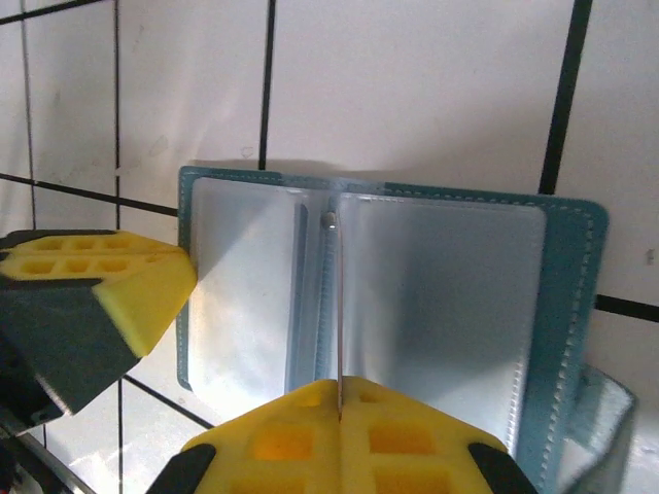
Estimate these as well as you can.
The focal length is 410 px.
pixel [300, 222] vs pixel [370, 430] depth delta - 67 mm
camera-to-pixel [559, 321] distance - 103 mm
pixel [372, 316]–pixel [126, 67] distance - 171 mm
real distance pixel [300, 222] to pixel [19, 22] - 249 mm
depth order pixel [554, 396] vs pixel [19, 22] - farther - Pixel [19, 22]
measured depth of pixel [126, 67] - 196 mm
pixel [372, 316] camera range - 130 mm
